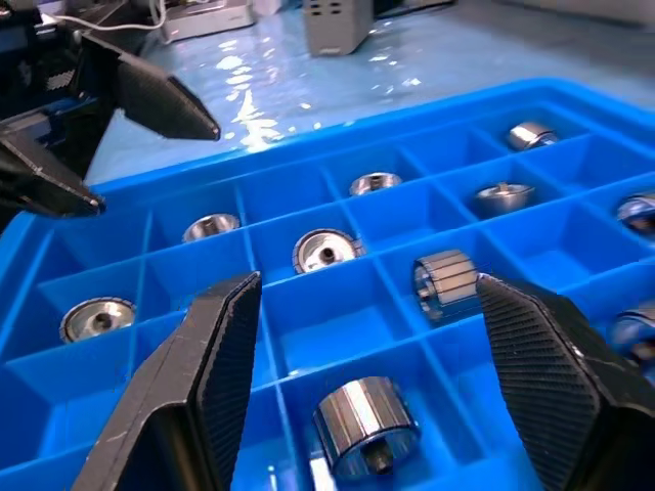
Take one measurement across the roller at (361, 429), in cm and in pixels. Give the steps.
Physical size ≈ 3.1 cm
Edges: (321, 443), (409, 413)
Size in pixels = √((409 - 321)² + (443 - 413)²) = 93 px
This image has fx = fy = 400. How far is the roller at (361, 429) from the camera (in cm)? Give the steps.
Distance = focal length · physical size / size in pixels = 400 · 3.1 / 93 = 13.3 cm
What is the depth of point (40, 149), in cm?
12.5
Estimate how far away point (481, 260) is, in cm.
19.0
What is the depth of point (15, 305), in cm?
18.1
